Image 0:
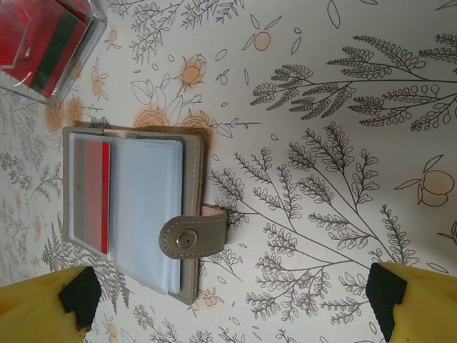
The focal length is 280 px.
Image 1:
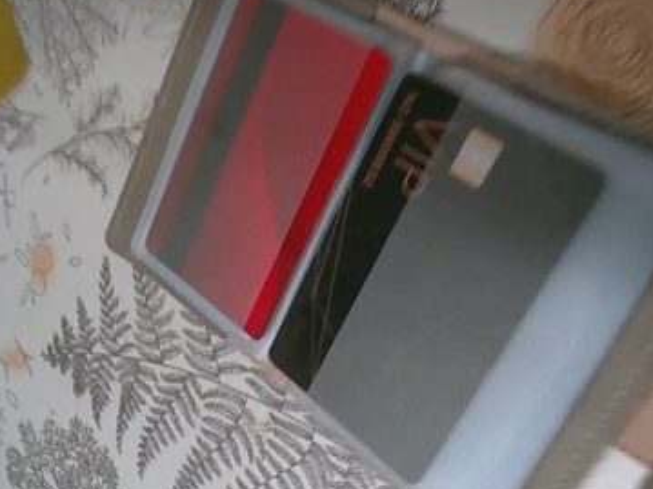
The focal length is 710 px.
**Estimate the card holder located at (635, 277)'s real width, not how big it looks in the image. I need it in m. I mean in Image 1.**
0.097 m

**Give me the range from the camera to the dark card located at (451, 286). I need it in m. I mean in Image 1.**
0.166 m

